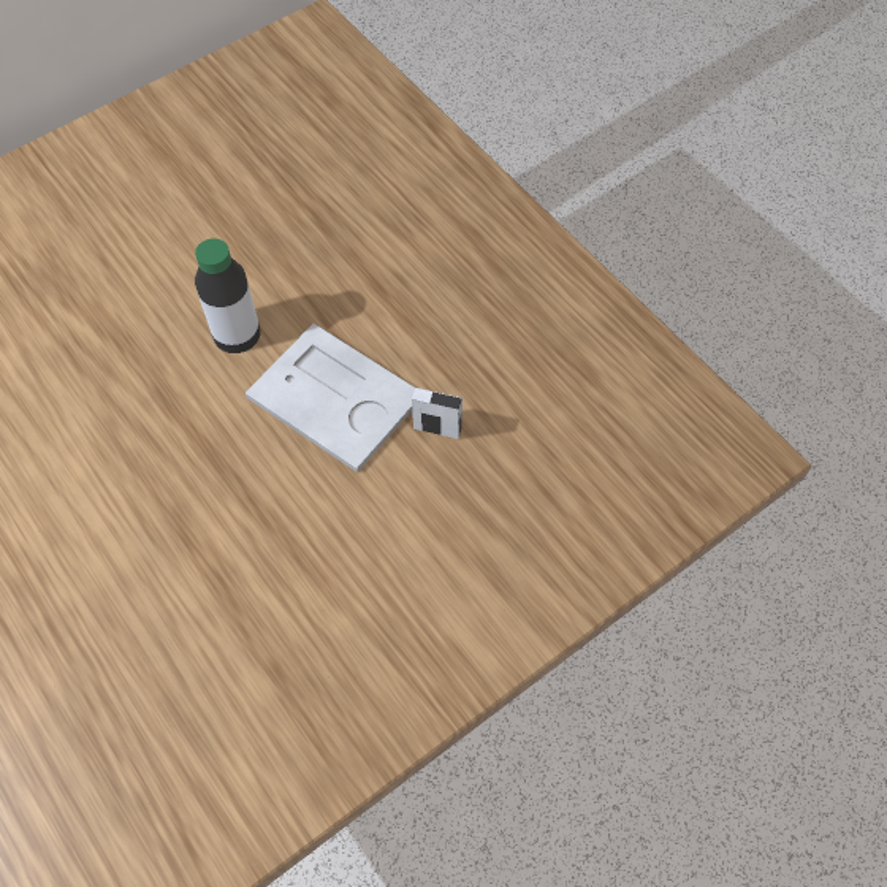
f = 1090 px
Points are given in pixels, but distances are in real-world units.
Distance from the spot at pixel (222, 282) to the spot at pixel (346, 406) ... 0.161 metres
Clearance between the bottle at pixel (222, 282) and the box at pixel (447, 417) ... 0.182 metres
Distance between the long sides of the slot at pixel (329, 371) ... 0.030 metres
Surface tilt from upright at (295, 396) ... 90 degrees
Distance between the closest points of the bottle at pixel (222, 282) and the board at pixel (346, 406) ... 0.034 metres
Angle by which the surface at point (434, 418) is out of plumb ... 0 degrees
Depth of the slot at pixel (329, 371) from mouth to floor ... 0.005 metres
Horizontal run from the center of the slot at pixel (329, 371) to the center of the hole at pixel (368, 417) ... 0.065 metres
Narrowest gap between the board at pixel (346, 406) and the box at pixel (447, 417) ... 0.009 metres
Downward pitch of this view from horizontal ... 61 degrees
